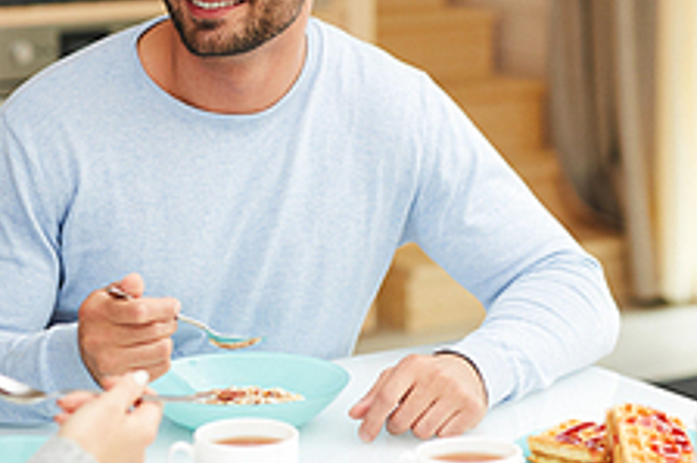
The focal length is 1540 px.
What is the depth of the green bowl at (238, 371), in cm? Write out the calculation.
Opposite edges: (151, 383), (349, 380)
Real size ~ 21.4 cm
Size in the image = sqrt((349 - 151)**2 + (383 - 380)**2) = 198 px
Distance from the camera = focal length * real size / size in the image = 1540 * 21.4 / 198 = 166.4 cm
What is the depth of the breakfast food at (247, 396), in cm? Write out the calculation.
Opposite edges: (204, 396), (302, 396)
Real size ~ 10.1 cm
Size in the image = 302 - 204 = 98 px
Distance from the camera = focal length * real size / size in the image = 1540 * 10.1 / 98 = 158.7 cm
